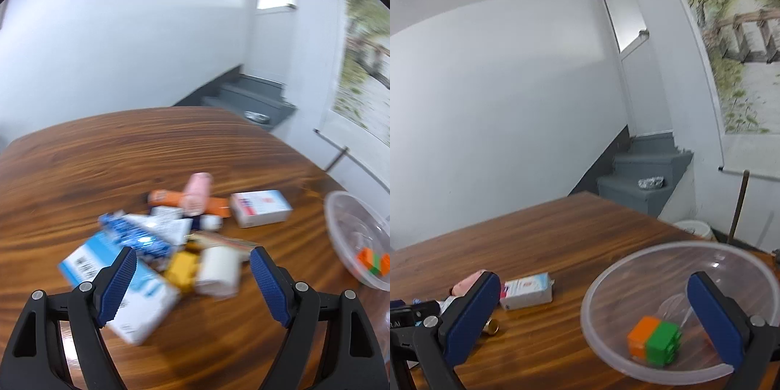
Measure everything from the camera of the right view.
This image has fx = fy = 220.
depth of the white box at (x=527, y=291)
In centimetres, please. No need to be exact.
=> 29 cm.
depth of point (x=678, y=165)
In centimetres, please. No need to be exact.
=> 141 cm.
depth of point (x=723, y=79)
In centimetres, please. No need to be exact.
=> 94 cm.
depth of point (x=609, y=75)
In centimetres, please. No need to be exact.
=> 209 cm.
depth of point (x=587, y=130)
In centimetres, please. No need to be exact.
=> 211 cm.
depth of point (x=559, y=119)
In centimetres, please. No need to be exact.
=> 201 cm.
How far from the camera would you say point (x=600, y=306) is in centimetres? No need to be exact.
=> 25 cm.
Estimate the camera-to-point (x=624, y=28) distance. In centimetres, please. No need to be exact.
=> 181 cm.
